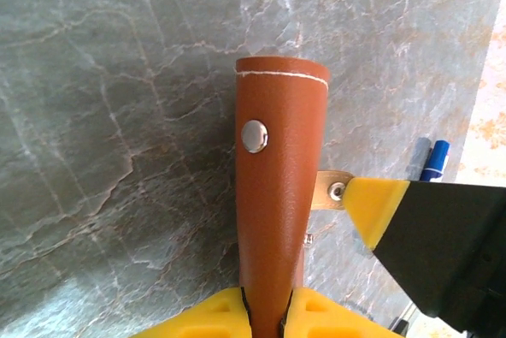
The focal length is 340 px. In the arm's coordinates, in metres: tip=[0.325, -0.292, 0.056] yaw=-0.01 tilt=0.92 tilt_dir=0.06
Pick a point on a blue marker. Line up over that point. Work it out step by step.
Blue marker: at (432, 172)
Spot straight below the gripper: (172, 256)
Offset right in the picture ≈ 0.308 m
Offset up in the picture ≈ -0.059 m (measured parallel to the ground, though from here the point appears above the landing spot)
Picture right, in the arm's axes = (cos(yaw), sin(yaw)) = (cos(-0.01), sin(-0.01)) = (1.000, -0.010)
Picture up, in the arm's axes = (-sin(yaw), cos(yaw)) = (0.010, 1.000)
Move = offset right × picture right + offset up × picture up = 0.308 × (1.000, -0.010) + (-0.059) × (0.010, 1.000) = (0.307, -0.062) m
New position = tip + move = (0.325, -0.292) + (0.307, -0.062) = (0.632, -0.354) m
Length of the move = √(0.307² + (-0.062)²) = 0.313 m
Already lined up (within 0.02 m)? 0.313 ≥ 0.02, so no
